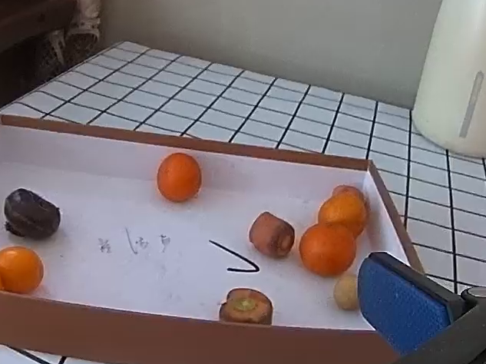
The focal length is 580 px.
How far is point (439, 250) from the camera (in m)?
0.446
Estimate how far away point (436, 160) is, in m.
0.599
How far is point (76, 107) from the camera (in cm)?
63.5
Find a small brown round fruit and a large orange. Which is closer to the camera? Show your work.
Small brown round fruit: pixel (246, 303), depth ≈ 34.0 cm
Large orange: pixel (327, 247), depth ≈ 39.3 cm
Compare the depths: 34.0 < 39.3
Answer: small brown round fruit
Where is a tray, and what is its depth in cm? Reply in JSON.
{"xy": [140, 272], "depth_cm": 39.3}
